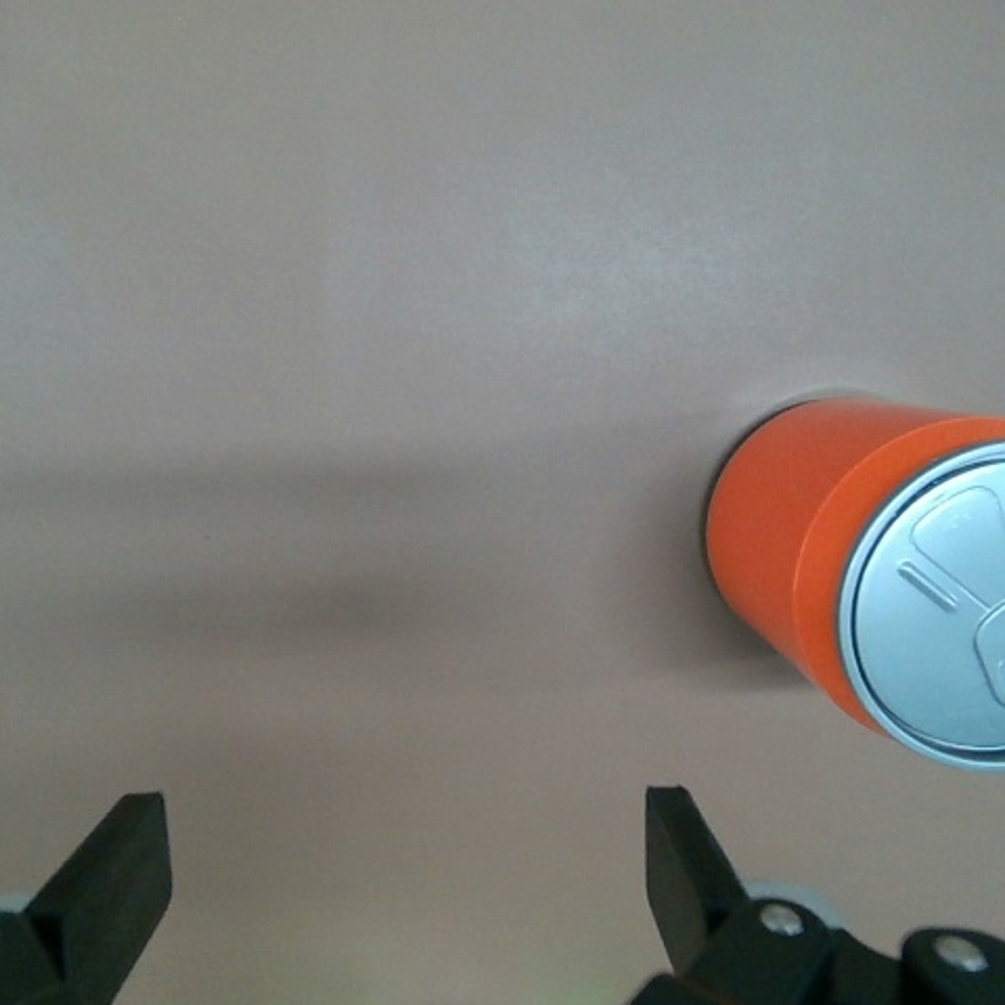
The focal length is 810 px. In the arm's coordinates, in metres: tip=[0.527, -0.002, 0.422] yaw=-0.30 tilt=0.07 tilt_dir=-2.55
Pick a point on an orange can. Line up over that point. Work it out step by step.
Orange can: at (928, 555)
Where the gripper would land: (466, 487)
Error right in the image ≈ 0.224 m
Error up in the image ≈ -0.004 m
Image right, in the arm's axes = (cos(yaw), sin(yaw)) = (cos(-0.30), sin(-0.30)) = (0.955, -0.296)
Image up, in the arm's axes = (-sin(yaw), cos(yaw)) = (0.296, 0.955)
Move = error right × image right + error up × image up = 0.224 × (0.955, -0.296) + (-0.004) × (0.296, 0.955) = (0.213, -0.070) m
New position = tip + move = (0.527, -0.002) + (0.213, -0.070) = (0.740, -0.072) m
Distance to move = √(0.213² + (-0.070)²) = 0.224 m
Already lined up (within 0.02 m)? 0.224 ≥ 0.02, so no
